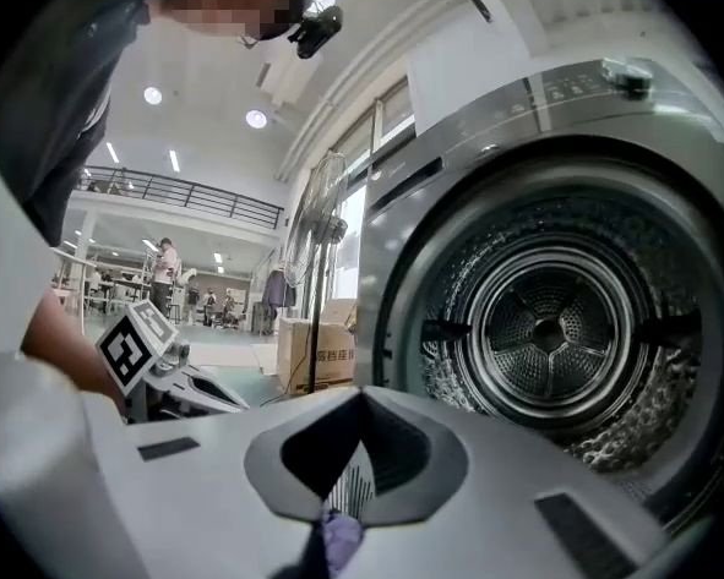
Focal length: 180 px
Are the camera and point (x=515, y=174) less than 40 cm apart? True or false?
true
Judging by depth only, is point (x=513, y=397) nearer to the viewer than point (x=425, y=410)? True or false?
false
Need depth of point (x=228, y=170) from the camera. [cm] Answer in a sentence.
The image puts point (x=228, y=170) at a depth of 357.0 cm.
How far is point (x=493, y=409) from where the picture was taken, in cm? Answer in a sentence.
The distance from the camera to point (x=493, y=409) comes out to 42.9 cm.
